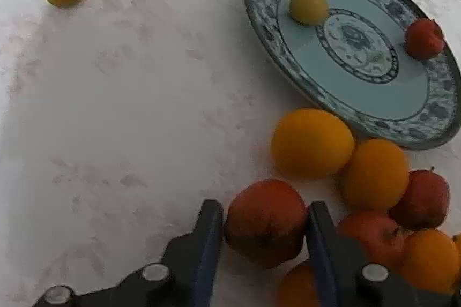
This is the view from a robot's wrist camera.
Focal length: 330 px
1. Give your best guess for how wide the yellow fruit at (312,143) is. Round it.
0.04 metres
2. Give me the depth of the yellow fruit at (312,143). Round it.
0.13 metres
